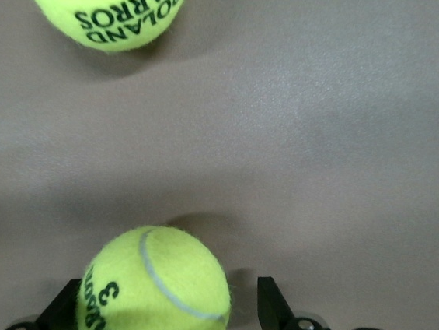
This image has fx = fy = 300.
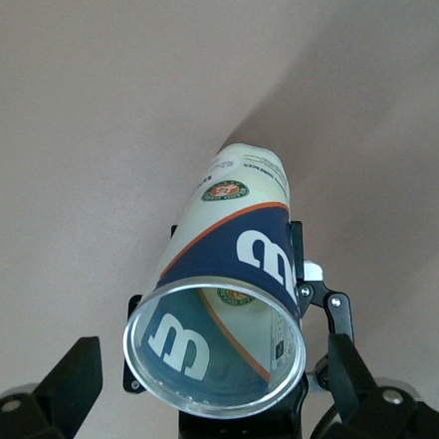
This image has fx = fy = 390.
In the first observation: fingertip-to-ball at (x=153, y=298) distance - 0.058 m
